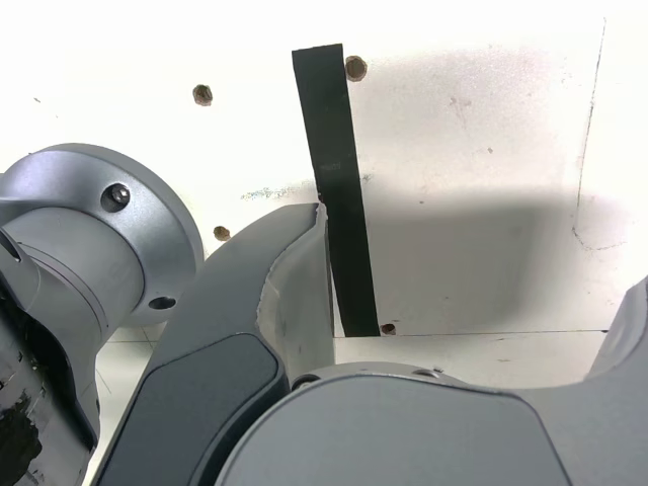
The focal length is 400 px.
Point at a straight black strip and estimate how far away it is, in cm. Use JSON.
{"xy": [318, 66], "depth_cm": 15.4}
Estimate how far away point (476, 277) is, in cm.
19.5
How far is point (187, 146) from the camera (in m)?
0.177
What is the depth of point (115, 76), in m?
0.165
